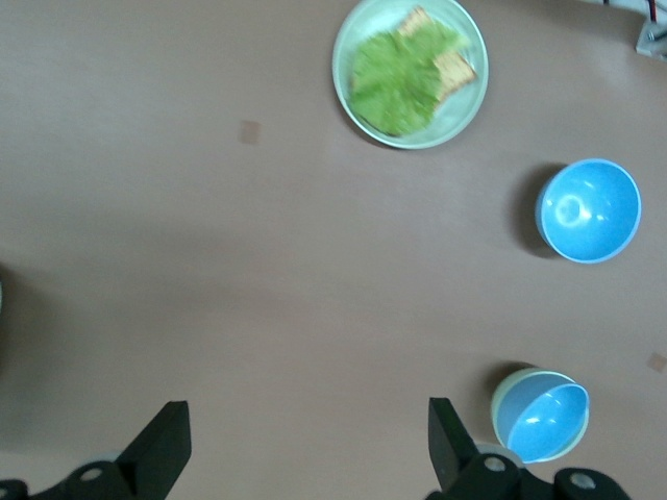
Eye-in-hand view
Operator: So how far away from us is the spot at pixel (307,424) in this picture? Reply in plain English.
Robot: Maybe 0.597 m.
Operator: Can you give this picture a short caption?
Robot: Lettuce and bread beside colorful bowls
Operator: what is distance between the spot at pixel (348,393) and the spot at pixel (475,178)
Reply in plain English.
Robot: The distance is about 0.358 m.
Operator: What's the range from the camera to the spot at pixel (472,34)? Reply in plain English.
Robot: The camera is 0.520 m from the spot at pixel (472,34).
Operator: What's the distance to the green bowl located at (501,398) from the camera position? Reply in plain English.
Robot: Maybe 0.551 m.
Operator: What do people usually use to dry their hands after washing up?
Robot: A towel
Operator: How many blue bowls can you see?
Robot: There are two blue bowls.
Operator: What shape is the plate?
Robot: Round
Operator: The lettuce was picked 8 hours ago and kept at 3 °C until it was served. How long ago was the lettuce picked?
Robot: 8 hours ago
